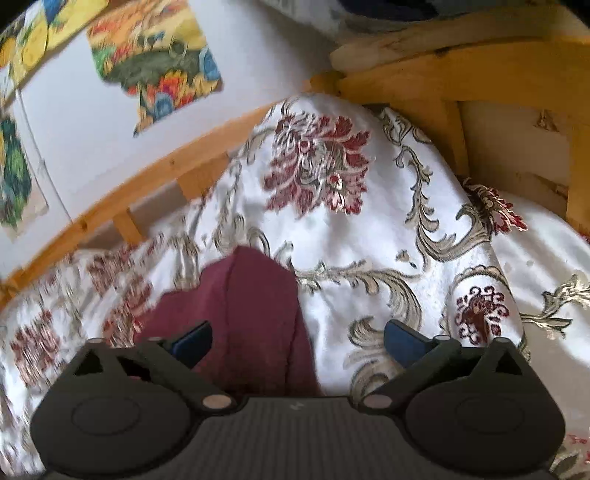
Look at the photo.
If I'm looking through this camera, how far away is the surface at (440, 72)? 20.0cm.
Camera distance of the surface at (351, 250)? 26.3cm.
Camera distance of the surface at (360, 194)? 29.8cm.
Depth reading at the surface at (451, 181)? 21.6cm.
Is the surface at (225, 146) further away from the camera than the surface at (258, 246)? Yes.
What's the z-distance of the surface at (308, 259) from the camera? 26.7cm.
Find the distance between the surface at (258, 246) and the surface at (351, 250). 11.0cm.
